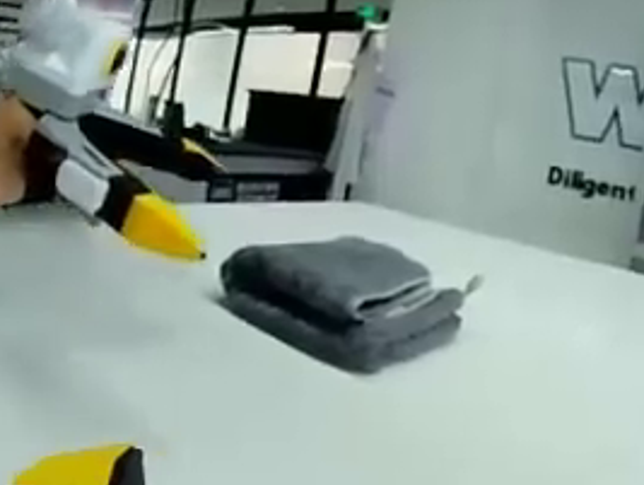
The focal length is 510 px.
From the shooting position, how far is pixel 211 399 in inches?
12.75

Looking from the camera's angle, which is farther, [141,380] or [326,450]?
[141,380]

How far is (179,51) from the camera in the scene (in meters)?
5.40

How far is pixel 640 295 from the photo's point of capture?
788 millimetres

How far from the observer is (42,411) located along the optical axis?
265 mm

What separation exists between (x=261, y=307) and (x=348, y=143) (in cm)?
252.6

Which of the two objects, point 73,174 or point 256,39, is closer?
point 73,174

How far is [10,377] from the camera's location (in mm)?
288

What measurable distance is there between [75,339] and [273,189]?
2.55 m

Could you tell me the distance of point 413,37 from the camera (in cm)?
292.6

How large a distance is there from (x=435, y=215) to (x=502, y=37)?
45.40 inches

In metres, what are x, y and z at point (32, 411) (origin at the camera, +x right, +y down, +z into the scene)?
(-0.178, 0.101, 0.261)

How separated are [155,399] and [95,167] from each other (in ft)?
0.49

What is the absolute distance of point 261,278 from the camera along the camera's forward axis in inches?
17.96

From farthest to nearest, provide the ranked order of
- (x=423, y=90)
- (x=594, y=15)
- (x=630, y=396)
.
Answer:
(x=423, y=90), (x=594, y=15), (x=630, y=396)

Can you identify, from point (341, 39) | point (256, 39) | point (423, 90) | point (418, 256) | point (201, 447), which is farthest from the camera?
point (256, 39)

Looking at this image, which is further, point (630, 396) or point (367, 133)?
point (367, 133)

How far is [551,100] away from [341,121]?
1220 millimetres

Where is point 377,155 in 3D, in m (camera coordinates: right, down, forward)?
(0.340, -0.538, 3.122)

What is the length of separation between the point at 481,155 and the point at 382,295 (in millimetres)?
2592

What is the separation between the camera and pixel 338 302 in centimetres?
40.5

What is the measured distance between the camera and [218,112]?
5.03 metres

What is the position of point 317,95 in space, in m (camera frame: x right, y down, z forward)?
(-0.058, -1.247, 4.226)
